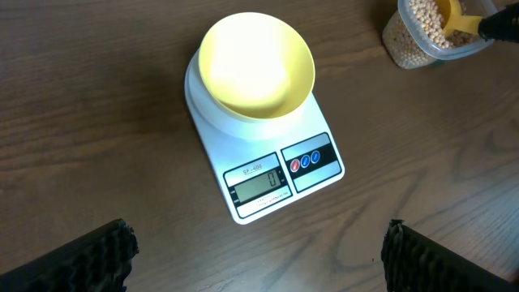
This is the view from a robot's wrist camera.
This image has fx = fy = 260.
How far to the side of the end effector does the pale yellow bowl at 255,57 lie (inches)?
left by 0.3 inches
What do the fingertips have to move, sideways, up/down and forward/back, to reach the scoop at 458,23?
(A) right by 9.9 inches, down by 2.6 inches, forward by 11.7 inches (B) left by 9.9 inches, down by 2.6 inches, forward by 11.7 inches (C) left by 9.9 inches, up by 2.6 inches, forward by 11.7 inches (D) right by 9.9 inches, up by 2.6 inches, forward by 11.7 inches
D
For the next grasp on the white scale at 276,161, shift left or shift right?
(A) left (B) right
B
Along the approach axis only, how far from the fingertips to the white scale?
(A) 1.7 inches (B) 7.7 inches (C) 3.6 inches
B
What is the forward (approach-axis) distance from the jaw tips to the pale yellow bowl?
(A) 5.4 inches (B) 9.8 inches
B
